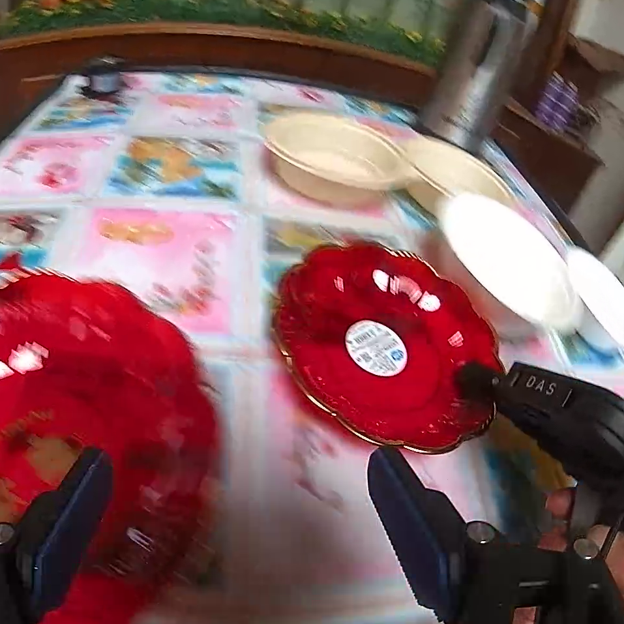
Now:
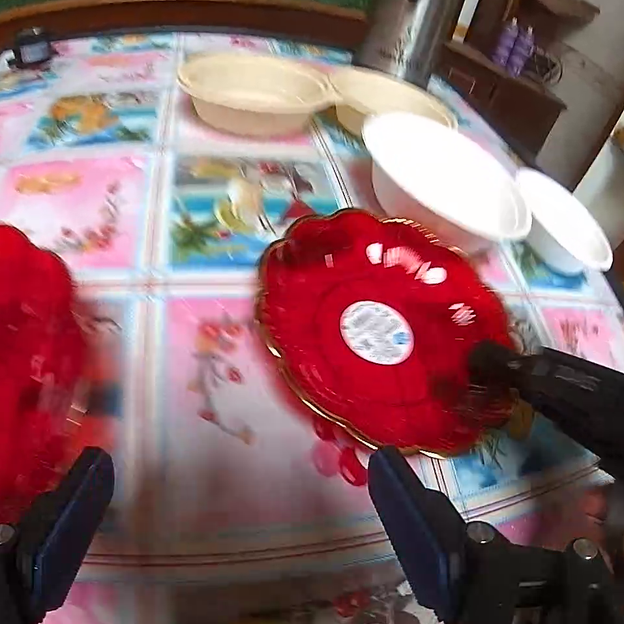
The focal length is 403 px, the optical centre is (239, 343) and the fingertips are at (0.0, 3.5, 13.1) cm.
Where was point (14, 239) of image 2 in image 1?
[122, 299]
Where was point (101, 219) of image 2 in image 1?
[195, 279]
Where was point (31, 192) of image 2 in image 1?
[118, 238]
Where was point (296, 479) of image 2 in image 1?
[376, 541]
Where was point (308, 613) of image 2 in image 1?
out of view
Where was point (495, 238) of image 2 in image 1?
[546, 322]
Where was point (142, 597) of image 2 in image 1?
out of view
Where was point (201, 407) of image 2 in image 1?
[298, 475]
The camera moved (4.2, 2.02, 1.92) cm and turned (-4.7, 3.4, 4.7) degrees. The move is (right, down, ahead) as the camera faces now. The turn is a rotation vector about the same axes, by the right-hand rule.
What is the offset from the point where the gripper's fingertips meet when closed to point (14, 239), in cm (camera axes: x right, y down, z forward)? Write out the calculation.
In image 1: (122, 299)
Lens distortion: too large to triangulate
Depth ≈ 18.0 cm
Right of the camera ≈ -11.6 cm
Down from the camera ≈ -5.4 cm
From the fingertips = (right, down, depth) - fingertips = (-11.6, -5.4, 18.0) - (0.0, 3.5, 13.1) = (-11.6, -8.9, 4.9) cm
Between the fingers? no
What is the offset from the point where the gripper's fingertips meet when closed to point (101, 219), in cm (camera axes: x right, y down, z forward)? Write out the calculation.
In image 1: (195, 279)
Lens distortion: too large to triangulate
Depth ≈ 25.6 cm
Right of the camera ≈ -9.4 cm
Down from the camera ≈ -8.6 cm
From the fingertips = (right, down, depth) - fingertips = (-9.4, -8.6, 25.6) - (0.0, 3.5, 13.1) = (-9.4, -12.1, 12.5) cm
Between the fingers? no
